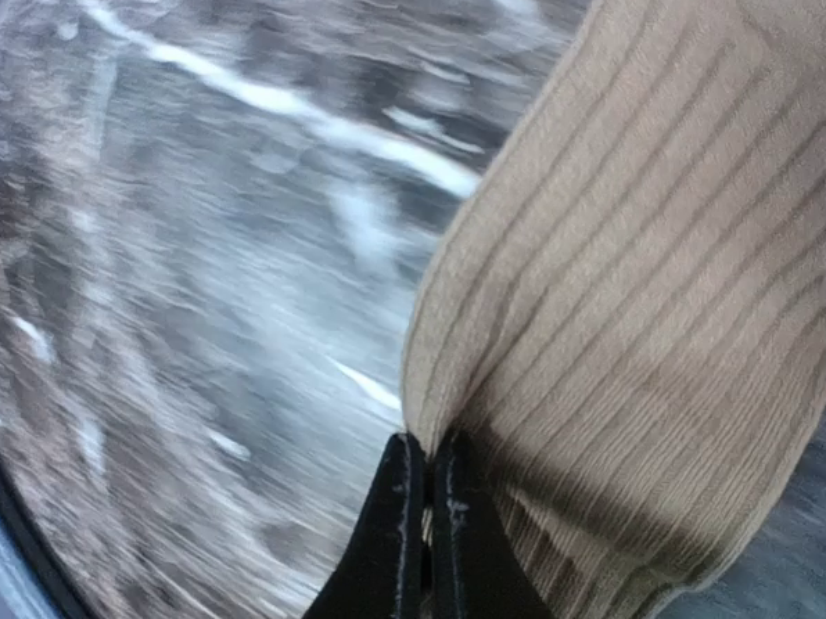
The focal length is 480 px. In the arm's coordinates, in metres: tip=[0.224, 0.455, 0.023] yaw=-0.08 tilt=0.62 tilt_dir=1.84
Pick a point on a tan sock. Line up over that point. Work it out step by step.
Tan sock: pixel (647, 290)
Going straight down, the gripper lands at: (438, 443)
Offset right in the picture ≈ 0.038 m
Offset up in the picture ≈ 0.030 m
Picture right, in the arm's axes = (cos(yaw), sin(yaw)) = (cos(-0.08), sin(-0.08)) = (0.997, -0.080)
Picture up, in the arm's axes = (-sin(yaw), cos(yaw)) = (0.080, 0.997)
Move = offset right * picture right + offset up * picture up = 0.038 * (0.997, -0.080) + 0.030 * (0.080, 0.997) = (0.040, 0.027) m
Target = tip + move = (0.224, 0.455) + (0.040, 0.027) = (0.264, 0.482) m
Length of the move = sqrt(0.040^2 + 0.027^2) = 0.048 m
Lined up before moving (within 0.02 m)? 0.048 >= 0.02, so no
